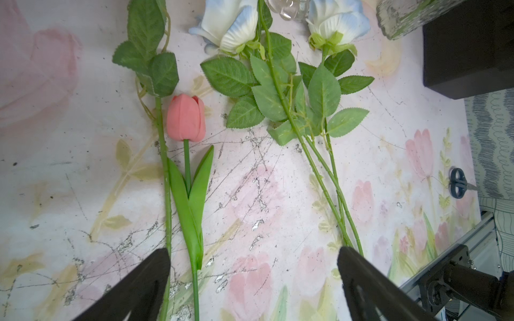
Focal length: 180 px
Is the arm lined up on the pink tulip at (186,110), give or take 1.9 inches? Reply YES or NO. NO
how far r the fingers from the thin green flower stem at (309,142) 7.0 inches
Depth estimate for the pink tulip at (186,110), please. 6.5 inches
